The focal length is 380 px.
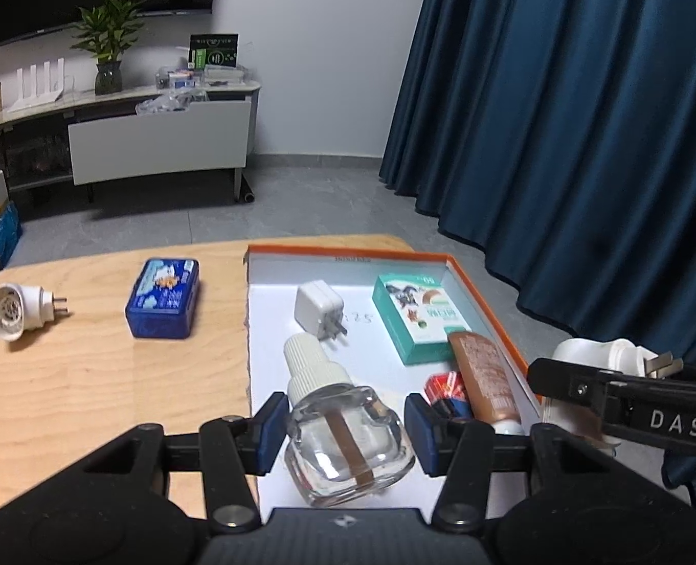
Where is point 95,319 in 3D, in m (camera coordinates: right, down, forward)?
(-0.247, 0.031, 0.313)

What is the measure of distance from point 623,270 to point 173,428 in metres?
1.10

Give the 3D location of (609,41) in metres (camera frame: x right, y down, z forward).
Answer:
(0.732, -0.708, 0.724)

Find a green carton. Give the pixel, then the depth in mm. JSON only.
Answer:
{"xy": [421, 321], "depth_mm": 342}

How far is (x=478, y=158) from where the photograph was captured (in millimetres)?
1273

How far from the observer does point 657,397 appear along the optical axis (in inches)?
3.34

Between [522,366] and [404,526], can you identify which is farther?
[522,366]

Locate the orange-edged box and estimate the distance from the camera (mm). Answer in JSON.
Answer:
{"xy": [495, 324], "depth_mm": 342}

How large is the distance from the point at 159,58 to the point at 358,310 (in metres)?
1.46

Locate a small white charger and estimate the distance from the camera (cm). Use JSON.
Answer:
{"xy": [317, 310], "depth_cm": 32.5}

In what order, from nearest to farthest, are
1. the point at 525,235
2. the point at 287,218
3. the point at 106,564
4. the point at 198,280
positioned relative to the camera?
the point at 106,564 < the point at 198,280 < the point at 525,235 < the point at 287,218

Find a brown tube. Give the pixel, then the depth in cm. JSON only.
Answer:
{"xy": [485, 378], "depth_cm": 27.7}

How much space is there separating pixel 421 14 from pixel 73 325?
170.2cm

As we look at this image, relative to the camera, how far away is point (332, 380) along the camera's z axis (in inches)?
5.66

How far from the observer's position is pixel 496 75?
1.11m

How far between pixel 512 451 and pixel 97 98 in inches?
55.62

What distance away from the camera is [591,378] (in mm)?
126

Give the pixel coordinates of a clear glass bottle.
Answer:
(346, 442)

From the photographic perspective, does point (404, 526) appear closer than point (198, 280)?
Yes

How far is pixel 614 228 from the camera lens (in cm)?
86.7

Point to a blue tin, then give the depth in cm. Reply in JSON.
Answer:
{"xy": [165, 298], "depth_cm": 30.9}

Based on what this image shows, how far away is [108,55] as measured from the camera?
942mm

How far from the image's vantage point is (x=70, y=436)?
0.21 metres
